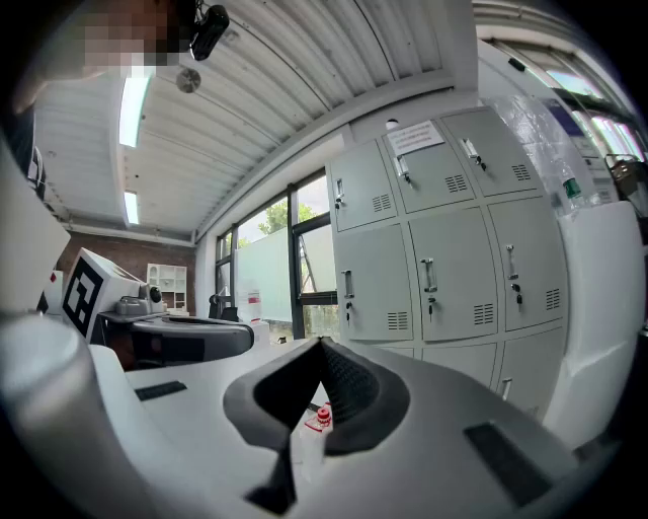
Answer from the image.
<question>how far pixel 222,233 from pixel 251,145
I need it in m.</question>
<answer>approx. 2.34 m</answer>
<question>How far into the scene is the lockers seen at 446,273, counting from the camera (m)?</question>
<answer>approx. 0.42 m</answer>
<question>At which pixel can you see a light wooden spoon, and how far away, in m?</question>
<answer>light wooden spoon not visible</answer>
